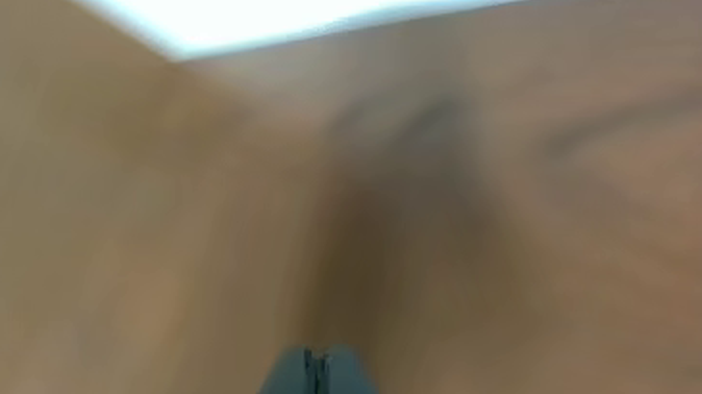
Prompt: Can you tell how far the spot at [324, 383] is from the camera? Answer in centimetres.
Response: It's 8.1 centimeters away.

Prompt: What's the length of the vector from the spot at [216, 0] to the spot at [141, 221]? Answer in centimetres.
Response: Straight line: 27.7 centimeters.

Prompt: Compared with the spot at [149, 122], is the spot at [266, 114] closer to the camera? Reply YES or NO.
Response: YES.

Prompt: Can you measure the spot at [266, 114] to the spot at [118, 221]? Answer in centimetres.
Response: About 33.5 centimeters, straight-line.

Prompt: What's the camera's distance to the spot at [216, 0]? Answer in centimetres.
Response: Around 71.1 centimeters.

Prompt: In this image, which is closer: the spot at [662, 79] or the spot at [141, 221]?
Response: The spot at [662, 79].

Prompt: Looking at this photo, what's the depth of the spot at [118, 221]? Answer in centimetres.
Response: 80.6 centimeters from the camera.

